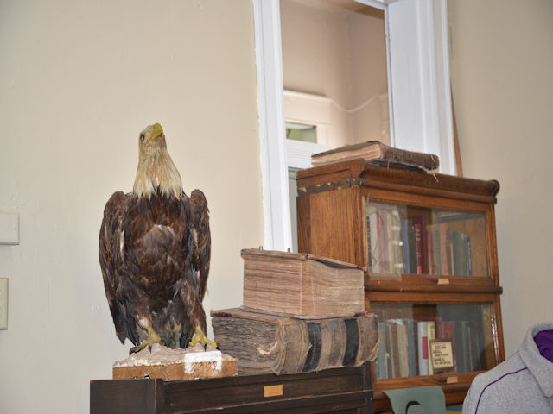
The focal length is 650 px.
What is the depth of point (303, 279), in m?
1.871
